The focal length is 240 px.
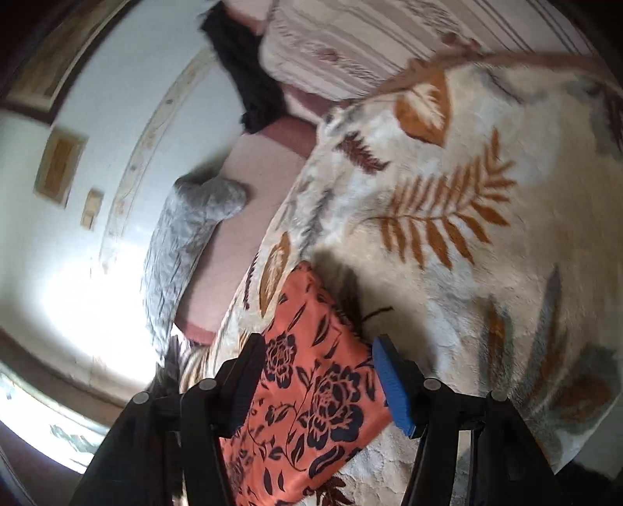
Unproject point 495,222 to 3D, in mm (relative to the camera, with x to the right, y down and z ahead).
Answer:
(130, -37, 133)

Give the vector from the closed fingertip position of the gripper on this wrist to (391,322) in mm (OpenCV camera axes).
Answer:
(63, 4, 63)

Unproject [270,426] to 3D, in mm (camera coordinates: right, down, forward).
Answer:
(-52, 174, 230)

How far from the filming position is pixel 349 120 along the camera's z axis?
45.7 cm

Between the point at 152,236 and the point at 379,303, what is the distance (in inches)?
34.75

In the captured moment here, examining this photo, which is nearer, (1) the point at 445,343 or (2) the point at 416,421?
(2) the point at 416,421

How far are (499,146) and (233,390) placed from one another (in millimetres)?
253

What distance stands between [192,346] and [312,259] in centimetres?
69.0

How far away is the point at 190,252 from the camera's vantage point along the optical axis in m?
0.597

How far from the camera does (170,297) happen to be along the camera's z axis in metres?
0.617

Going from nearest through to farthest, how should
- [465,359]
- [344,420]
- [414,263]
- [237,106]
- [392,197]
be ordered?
[465,359] → [344,420] → [414,263] → [392,197] → [237,106]

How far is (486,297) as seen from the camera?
12.5 cm

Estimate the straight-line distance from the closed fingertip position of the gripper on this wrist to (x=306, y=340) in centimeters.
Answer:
10.8

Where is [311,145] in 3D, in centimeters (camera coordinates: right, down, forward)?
(-1.1, -37.4, 62.3)

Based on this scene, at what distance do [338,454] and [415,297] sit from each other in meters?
0.135

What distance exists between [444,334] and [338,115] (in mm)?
635

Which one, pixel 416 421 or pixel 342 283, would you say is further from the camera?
pixel 342 283

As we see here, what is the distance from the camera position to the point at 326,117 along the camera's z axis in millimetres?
594

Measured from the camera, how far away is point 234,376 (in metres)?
0.083

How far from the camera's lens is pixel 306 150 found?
623mm

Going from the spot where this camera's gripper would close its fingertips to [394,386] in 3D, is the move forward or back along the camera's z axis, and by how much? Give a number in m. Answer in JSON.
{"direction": "back", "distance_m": 0.049}

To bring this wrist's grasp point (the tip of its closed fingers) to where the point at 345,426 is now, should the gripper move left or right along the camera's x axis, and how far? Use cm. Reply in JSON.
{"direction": "right", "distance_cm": 2.0}

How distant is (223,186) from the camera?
1.992ft

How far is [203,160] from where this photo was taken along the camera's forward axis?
791 millimetres

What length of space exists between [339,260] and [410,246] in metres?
0.108

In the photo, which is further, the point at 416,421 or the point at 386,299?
the point at 386,299

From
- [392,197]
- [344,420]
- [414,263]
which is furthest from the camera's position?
[392,197]
